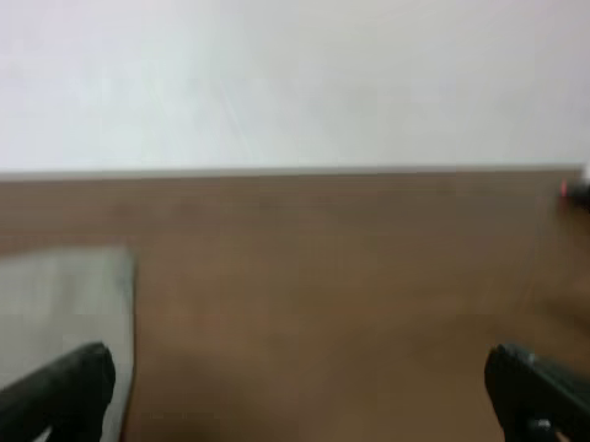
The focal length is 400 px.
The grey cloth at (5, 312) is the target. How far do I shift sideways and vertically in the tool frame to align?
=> left 0.261 metres, down 0.153 metres
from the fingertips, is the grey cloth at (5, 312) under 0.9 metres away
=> yes
